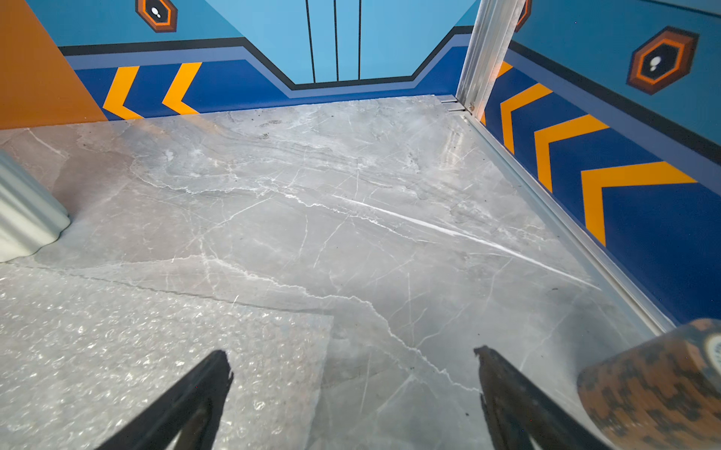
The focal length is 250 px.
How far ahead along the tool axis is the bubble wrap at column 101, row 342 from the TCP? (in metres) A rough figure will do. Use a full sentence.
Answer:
Measured along the approach axis, the fingertips are short of the bubble wrap at column 101, row 342 by 0.05m.
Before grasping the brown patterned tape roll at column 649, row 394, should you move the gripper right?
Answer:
Yes.
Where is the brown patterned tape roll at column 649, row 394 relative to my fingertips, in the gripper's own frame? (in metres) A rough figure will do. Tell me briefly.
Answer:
You'd move 0.13m to the right, 0.03m down and 0.01m forward.
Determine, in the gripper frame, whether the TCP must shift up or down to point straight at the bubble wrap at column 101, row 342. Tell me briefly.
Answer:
Move down.
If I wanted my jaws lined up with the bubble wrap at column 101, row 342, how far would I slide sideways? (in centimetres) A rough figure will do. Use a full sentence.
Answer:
Taken left-right from the claw, the bubble wrap at column 101, row 342 is located 17cm to the left.
